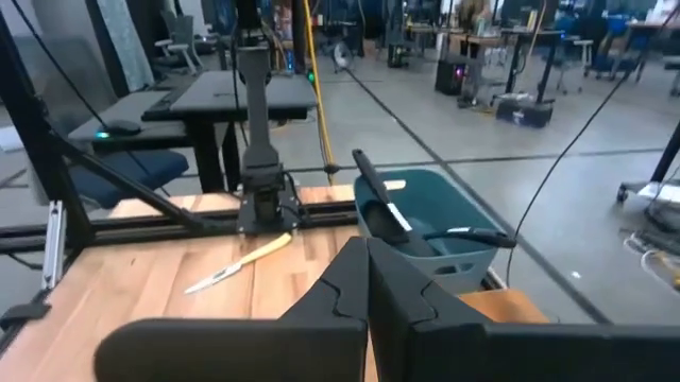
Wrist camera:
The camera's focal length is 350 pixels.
- I need to know which is nearer the camera, point x=175, y=63 or point x=579, y=220.
= point x=579, y=220
- Which one is farther, camera-wise: point x=401, y=20 or point x=498, y=228?
= point x=401, y=20
- From this vantage point, how far off is point x=378, y=103 (metres)? Leave out the unit.
= 4.89
- Determine the distance from point x=498, y=228 to point x=175, y=63. Measure in metres. Leave out the unit.
= 4.86
- is point x=172, y=54 nearer to camera compared to point x=553, y=309
= Nope
- Determine the distance from point x=579, y=220 to point x=172, y=54. Measure in metres. Leave out the unit.
= 4.73
